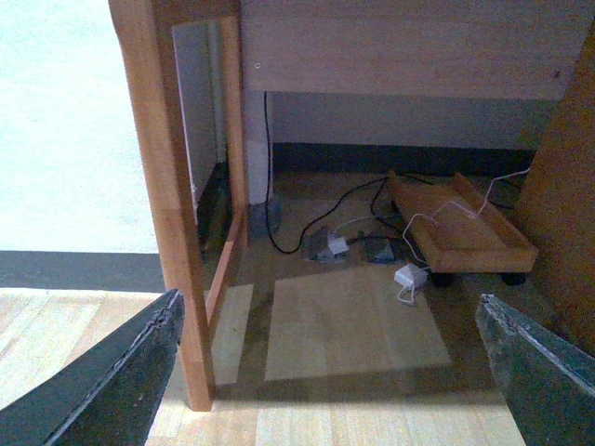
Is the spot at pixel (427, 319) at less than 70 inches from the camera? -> yes
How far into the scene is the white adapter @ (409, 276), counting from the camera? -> approx. 35.2 inches
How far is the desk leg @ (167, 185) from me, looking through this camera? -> approx. 16.0 inches
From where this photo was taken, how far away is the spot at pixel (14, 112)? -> approx. 25.3 inches
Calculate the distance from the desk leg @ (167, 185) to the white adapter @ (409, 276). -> approx. 25.9 inches
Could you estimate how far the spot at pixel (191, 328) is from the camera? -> approx. 20.4 inches
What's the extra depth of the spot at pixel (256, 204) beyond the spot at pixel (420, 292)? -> approx. 6.9 inches
